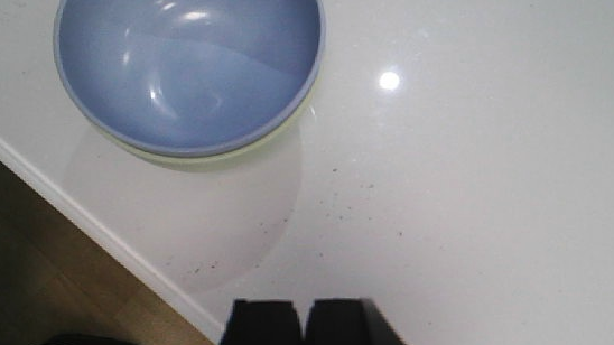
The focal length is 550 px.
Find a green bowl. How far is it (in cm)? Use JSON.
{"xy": [220, 159], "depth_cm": 26.9}
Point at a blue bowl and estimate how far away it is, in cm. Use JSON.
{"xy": [192, 37], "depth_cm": 33.9}
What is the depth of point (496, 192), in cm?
32.4
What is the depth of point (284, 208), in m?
0.322
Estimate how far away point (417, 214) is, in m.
0.320
